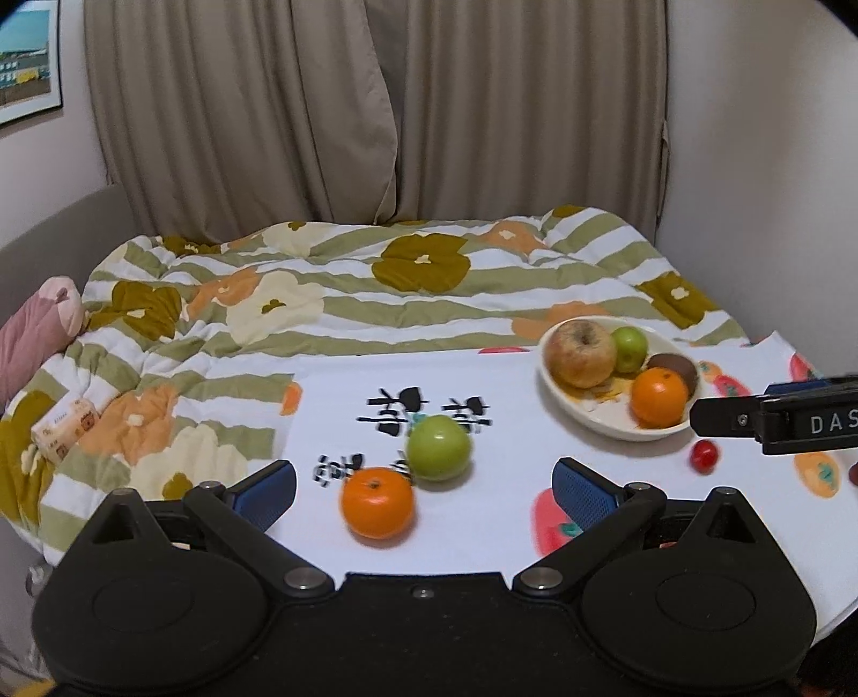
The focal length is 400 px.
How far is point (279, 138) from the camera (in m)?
1.134
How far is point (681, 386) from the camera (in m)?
0.340
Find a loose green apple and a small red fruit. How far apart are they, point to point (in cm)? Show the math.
Loose green apple: pixel (438, 446), depth ≈ 31.5 cm
Small red fruit: pixel (704, 456), depth ≈ 30.7 cm
Offset in the image plane ≈ 25.7 cm
Depth offset = 31.5 - 30.7 = 0.8 cm
Total distance = √(offset in the image plane² + depth offset²) = √(25.7² + 0.8²) = 25.7 cm
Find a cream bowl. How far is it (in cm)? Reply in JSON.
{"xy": [601, 421], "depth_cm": 33.5}
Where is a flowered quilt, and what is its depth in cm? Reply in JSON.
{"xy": [322, 301], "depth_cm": 91.6}
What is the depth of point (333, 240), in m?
1.183
